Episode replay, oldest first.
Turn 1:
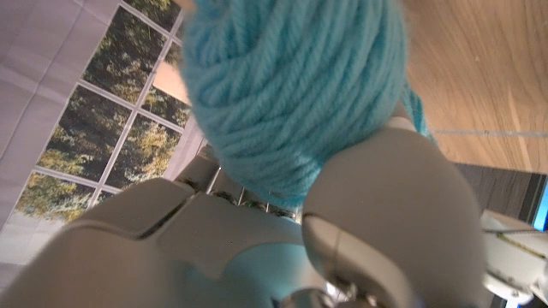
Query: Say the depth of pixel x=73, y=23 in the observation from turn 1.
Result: 42.1 cm
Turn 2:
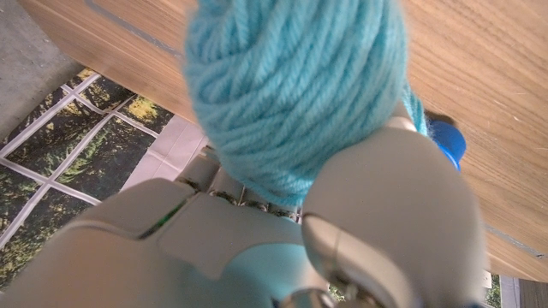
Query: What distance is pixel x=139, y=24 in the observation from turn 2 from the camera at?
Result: 31.7 cm
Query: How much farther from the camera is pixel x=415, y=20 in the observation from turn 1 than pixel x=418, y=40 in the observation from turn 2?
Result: 9.5 cm
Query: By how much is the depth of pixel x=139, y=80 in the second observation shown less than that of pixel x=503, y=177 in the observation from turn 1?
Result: 89.1 cm
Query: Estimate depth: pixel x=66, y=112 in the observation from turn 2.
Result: 49.9 cm
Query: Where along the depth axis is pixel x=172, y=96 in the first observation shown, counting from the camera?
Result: 52.3 cm
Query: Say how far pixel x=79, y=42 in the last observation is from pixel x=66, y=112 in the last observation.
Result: 17.7 cm
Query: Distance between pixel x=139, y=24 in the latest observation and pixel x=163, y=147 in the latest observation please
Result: 29.2 cm
